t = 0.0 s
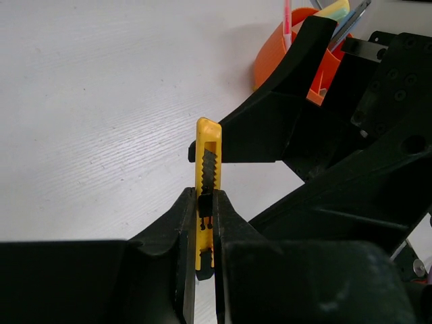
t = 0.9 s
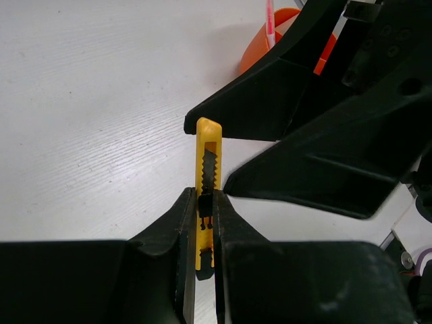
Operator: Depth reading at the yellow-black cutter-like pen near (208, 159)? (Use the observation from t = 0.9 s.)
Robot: Depth: 0.143 m.
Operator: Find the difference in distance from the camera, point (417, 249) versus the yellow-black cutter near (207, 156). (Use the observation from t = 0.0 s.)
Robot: That's about 0.331 m.
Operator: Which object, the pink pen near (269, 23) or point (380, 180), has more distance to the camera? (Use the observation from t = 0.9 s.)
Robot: I think the pink pen near (269, 23).
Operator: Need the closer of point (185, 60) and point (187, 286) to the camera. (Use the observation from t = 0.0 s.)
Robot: Pretty sure it's point (187, 286).
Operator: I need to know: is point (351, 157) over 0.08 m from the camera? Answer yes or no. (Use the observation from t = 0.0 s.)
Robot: Yes
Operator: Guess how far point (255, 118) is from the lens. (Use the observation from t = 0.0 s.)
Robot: Point (255, 118) sits about 0.170 m away.
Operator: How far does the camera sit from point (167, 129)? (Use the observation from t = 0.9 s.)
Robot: It's roughly 0.352 m from the lens.
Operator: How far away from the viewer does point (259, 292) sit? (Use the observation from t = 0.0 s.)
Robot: Somewhere near 0.031 m.
